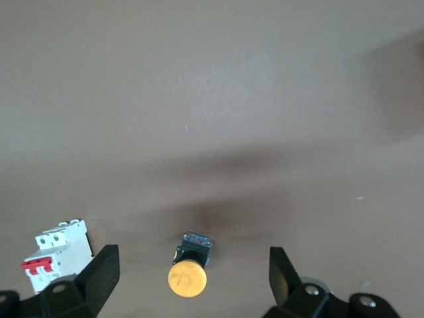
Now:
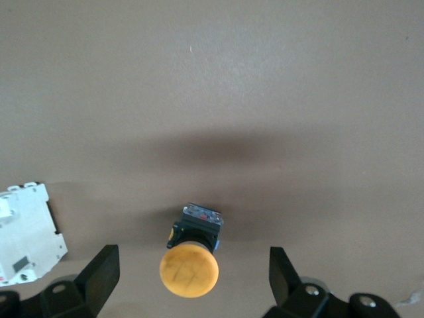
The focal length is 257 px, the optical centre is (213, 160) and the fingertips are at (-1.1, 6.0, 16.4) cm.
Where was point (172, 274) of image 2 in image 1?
[176, 281]
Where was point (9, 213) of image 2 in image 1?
[65, 242]
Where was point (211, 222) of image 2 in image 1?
[203, 246]
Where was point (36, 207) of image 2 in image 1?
[79, 238]
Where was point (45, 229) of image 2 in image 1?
[85, 253]
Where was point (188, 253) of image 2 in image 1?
[186, 266]
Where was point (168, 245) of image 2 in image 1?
[173, 262]
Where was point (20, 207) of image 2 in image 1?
[70, 238]
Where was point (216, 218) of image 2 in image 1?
[207, 243]
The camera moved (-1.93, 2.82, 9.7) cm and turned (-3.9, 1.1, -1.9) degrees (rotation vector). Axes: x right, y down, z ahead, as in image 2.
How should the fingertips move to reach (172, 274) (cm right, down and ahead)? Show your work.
In image 1: (176, 281)
Lens distortion: small
Without the rotation = (176, 281) rotated by (3.9, -1.1, 1.9) degrees = (168, 259)
Disparity in y = 259 - 274 = -15 px
Pixels from centre = 259 - 160 = 99 px
Depth = (focal length · move down - pixels from centre · move ahead) / disparity = (257 · 2.82 - 99 · 9.7) / (-15) = (724.74 - 960.3) / (-15) = -235.56 / (-15) = 15.7 cm
Right of the camera = (x - centre x) · depth / focal length = (172 - 213) · 15.7 / 257 = -2.5 cm
Down from the camera = (y - centre y) · depth / focal length = (274 - 160) · 15.7 / 257 = 7.0 cm
Offset = (right, down, depth) - fingertips = (-2.5, 7.0, 15.7) - (-1.1, 6.0, 16.4) = (-1.4, 1.0, -0.7) cm
Between the fingers? yes
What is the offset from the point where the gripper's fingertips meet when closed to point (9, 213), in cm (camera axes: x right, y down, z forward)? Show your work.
In image 1: (65, 242)
Lens distortion: small
Without the rotation = (65, 242) rotated by (3.9, -1.1, 1.9) degrees = (59, 219)
Disparity in x = 59 - 9 = 50 px
Pixels from centre = 59 - 213 = -154 px
Depth = (focal length · move right - pixels from centre · move ahead) / disparity = (257 · (-1.93) - (-154) · 9.7) / 50 = (-496.01 - (-1493.8)) / 50 = 997.79 / 50 = 20.0 cm
Right of the camera ≈ -16.1 cm
Down from the camera ≈ 4.2 cm
Offset = (right, down, depth) - fingertips = (-16.1, 4.2, 20.0) - (-1.1, 6.0, 16.4) = (-15.0, -1.8, 3.6) cm
Between the fingers? no
